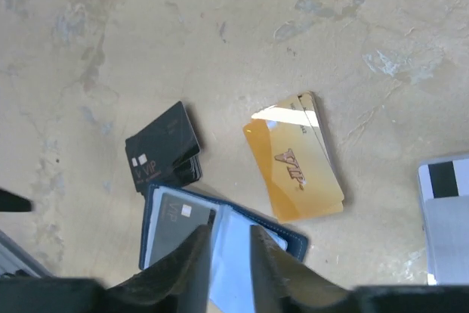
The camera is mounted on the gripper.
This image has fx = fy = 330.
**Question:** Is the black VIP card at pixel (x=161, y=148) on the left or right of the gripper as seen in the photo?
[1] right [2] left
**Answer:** 2

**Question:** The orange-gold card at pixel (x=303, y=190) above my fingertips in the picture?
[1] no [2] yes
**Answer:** 2

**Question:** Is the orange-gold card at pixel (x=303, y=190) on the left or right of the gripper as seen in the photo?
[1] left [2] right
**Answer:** 2

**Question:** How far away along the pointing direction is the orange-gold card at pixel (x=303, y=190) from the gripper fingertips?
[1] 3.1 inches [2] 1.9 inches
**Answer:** 1

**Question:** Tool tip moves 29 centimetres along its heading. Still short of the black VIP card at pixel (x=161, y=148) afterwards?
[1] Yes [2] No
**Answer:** 2

